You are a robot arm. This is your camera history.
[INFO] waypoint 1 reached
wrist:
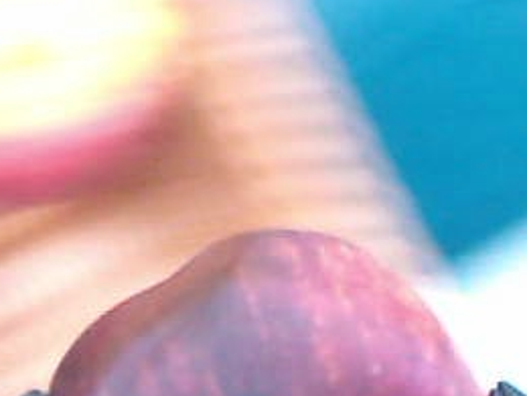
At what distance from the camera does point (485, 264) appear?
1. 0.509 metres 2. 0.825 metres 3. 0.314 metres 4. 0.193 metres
3. 0.314 metres
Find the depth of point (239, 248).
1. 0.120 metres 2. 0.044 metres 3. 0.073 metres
1. 0.120 metres
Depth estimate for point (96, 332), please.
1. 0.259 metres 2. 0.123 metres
2. 0.123 metres
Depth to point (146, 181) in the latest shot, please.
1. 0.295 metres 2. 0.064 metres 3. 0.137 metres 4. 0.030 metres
1. 0.295 metres
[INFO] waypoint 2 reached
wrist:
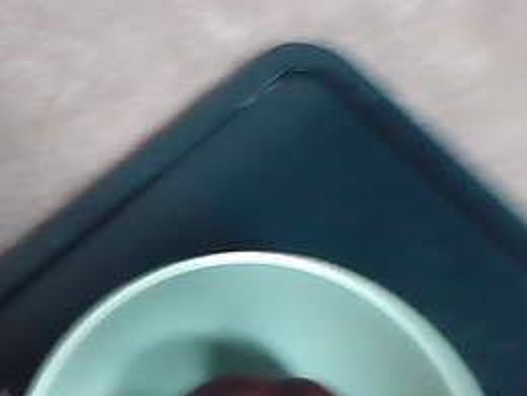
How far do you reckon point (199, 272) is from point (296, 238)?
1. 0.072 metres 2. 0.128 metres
1. 0.072 metres
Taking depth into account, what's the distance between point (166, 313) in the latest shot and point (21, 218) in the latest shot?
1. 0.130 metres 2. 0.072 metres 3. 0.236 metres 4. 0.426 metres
2. 0.072 metres
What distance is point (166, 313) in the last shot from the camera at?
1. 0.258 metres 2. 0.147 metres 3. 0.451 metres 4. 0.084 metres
1. 0.258 metres
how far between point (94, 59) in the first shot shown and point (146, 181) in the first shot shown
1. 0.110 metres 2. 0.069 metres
2. 0.069 metres
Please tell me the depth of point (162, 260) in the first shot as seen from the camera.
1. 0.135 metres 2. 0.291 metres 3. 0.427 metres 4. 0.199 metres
2. 0.291 metres
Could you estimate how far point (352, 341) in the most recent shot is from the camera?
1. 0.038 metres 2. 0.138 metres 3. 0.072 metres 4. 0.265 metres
4. 0.265 metres
